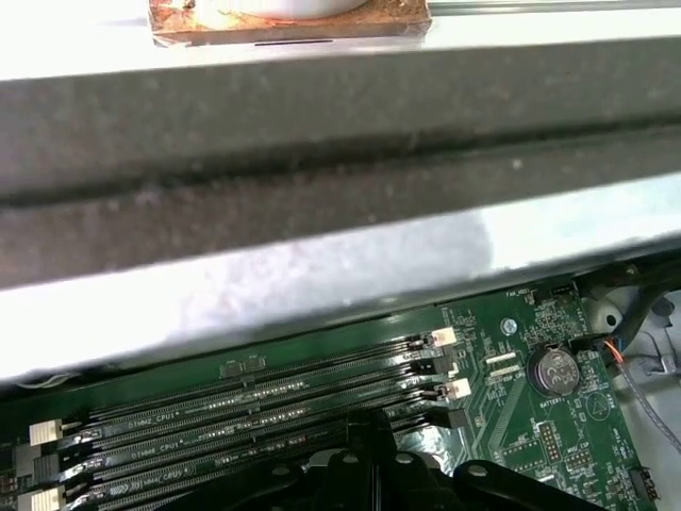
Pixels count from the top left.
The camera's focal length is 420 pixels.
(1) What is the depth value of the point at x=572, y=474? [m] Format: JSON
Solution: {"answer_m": 0.180}
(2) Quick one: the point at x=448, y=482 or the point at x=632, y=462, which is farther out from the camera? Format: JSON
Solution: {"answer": "point at x=632, y=462"}
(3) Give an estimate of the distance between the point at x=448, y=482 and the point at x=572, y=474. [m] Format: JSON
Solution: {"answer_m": 0.124}
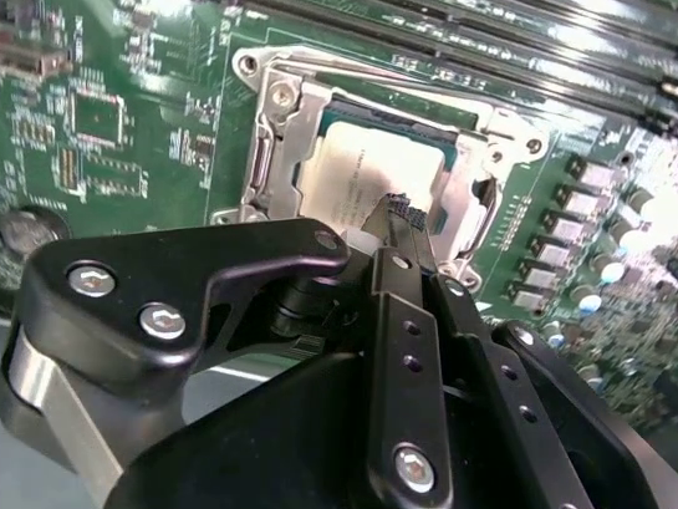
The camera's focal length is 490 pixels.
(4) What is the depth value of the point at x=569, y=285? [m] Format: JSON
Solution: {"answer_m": 0.186}
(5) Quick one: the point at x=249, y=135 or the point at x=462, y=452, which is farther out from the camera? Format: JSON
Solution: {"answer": "point at x=249, y=135"}
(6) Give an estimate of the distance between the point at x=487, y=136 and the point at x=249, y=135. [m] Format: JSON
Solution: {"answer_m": 0.076}
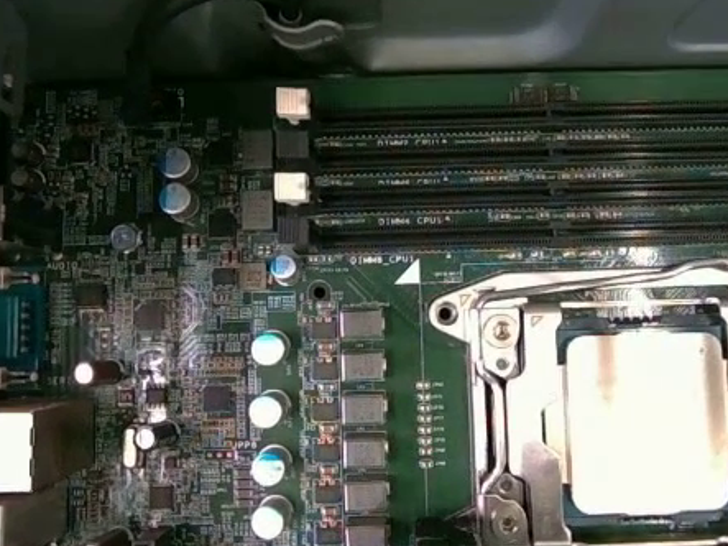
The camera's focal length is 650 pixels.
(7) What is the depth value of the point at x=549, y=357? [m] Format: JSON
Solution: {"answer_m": 0.156}
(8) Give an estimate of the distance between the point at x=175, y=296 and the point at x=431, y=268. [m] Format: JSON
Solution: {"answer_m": 0.066}
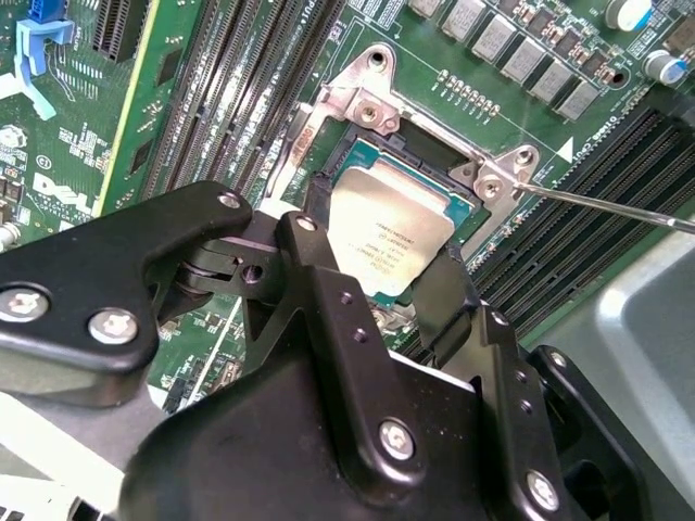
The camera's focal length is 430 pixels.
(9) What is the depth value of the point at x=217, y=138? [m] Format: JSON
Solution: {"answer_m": 0.137}
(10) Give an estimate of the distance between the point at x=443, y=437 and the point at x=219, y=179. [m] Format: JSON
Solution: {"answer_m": 0.108}
